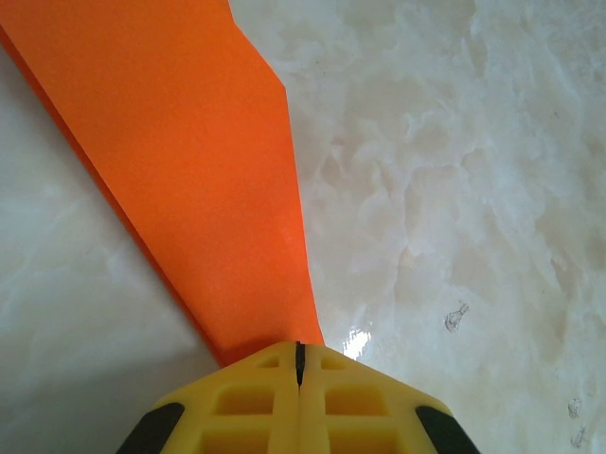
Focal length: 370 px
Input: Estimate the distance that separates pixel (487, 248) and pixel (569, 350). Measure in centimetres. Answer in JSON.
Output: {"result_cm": 6}
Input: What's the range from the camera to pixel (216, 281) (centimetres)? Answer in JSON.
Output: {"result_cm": 9}
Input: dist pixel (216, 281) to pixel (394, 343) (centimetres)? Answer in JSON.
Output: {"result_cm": 6}
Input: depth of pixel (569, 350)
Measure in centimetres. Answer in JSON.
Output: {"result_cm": 16}
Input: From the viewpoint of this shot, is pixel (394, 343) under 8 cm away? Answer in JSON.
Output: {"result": false}
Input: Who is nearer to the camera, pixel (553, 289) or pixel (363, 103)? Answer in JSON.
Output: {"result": "pixel (363, 103)"}
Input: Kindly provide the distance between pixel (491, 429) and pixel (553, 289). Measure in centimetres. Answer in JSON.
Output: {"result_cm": 7}
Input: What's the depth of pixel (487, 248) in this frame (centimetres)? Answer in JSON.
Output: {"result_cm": 15}
